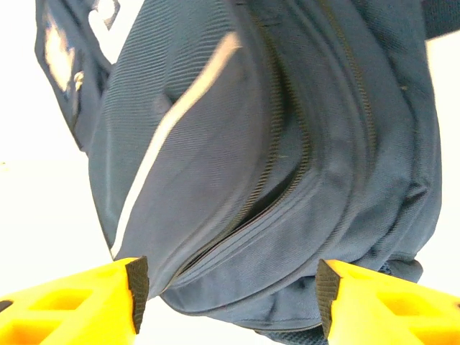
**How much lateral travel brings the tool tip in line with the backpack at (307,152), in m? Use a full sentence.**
To line the gripper up with the backpack at (307,152), it needs to move 0.031 metres right.

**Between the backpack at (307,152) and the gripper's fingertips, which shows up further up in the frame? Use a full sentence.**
In the frame, the backpack at (307,152) appears further up.

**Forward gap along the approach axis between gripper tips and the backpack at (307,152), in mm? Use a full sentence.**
Projected onto the approach axis, the distance from the fingertips to the backpack at (307,152) comes to 41 millimetres.

